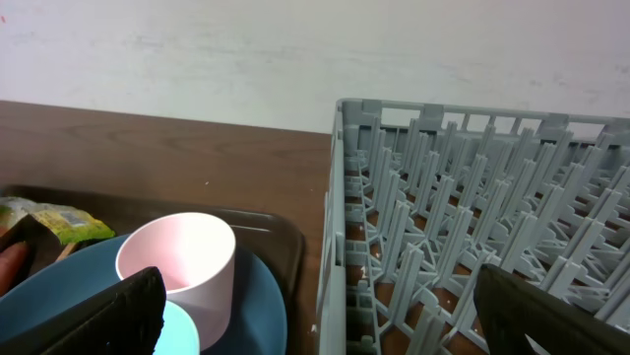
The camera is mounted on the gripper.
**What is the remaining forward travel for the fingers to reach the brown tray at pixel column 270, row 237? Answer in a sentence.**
Projected onto the approach axis, the distance from the fingertips to the brown tray at pixel column 270, row 237 comes to 22.3 cm.

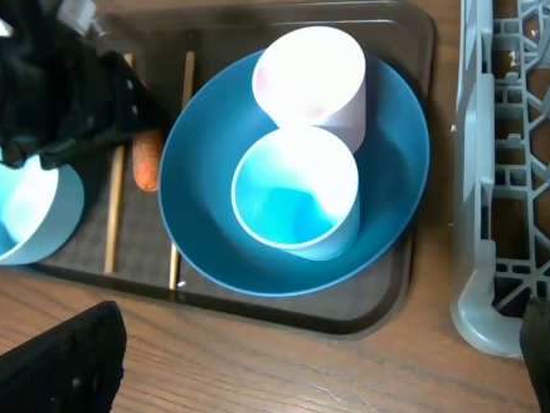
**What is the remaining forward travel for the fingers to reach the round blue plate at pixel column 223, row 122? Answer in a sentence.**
Projected onto the approach axis, the distance from the fingertips to the round blue plate at pixel column 223, row 122 comes to 26.4 cm.

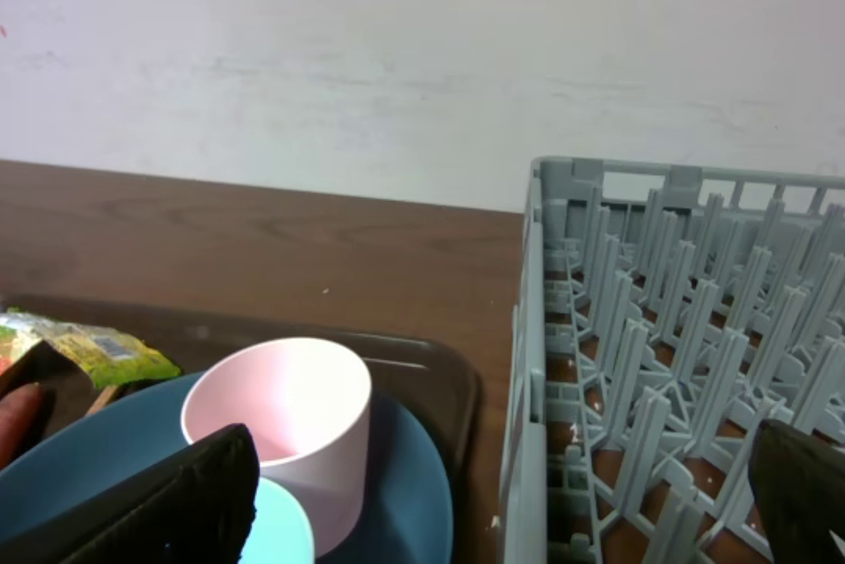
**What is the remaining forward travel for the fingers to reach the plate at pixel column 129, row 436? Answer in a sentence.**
Projected onto the approach axis, the distance from the fingertips to the plate at pixel column 129, row 436 comes to 12.3 cm.

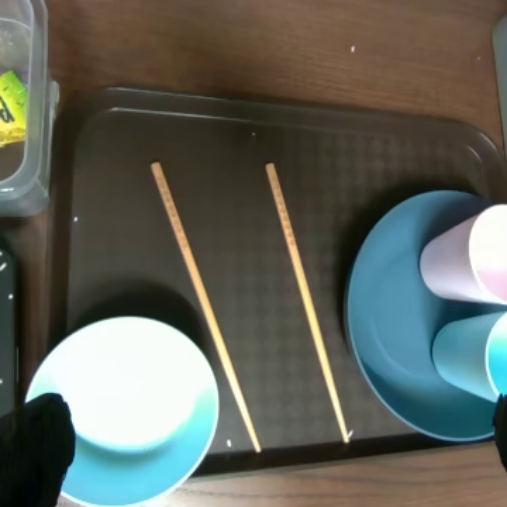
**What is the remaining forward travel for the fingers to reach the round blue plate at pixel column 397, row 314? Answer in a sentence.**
Projected onto the approach axis, the distance from the fingertips to the round blue plate at pixel column 397, row 314 comes to 26.7 cm.

